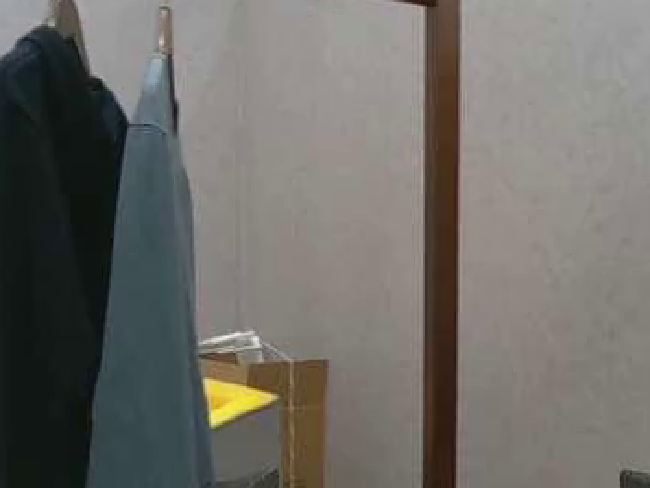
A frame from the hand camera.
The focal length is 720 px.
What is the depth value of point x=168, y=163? 61 cm.
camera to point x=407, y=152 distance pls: 214 cm.
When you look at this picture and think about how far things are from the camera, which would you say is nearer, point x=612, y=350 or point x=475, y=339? Point x=612, y=350.
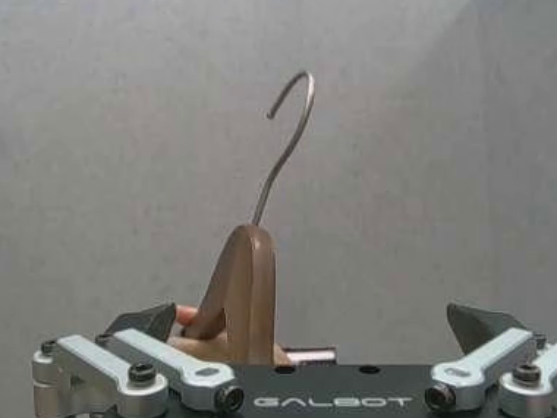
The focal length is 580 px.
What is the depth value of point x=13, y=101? 162 cm.
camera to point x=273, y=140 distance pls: 174 cm.
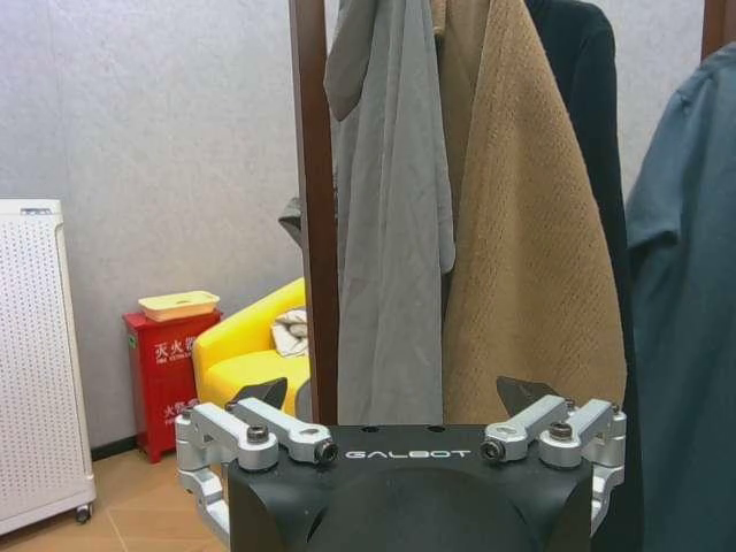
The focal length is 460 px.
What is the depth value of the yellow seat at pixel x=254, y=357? 184 cm.
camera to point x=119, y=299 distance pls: 184 cm.
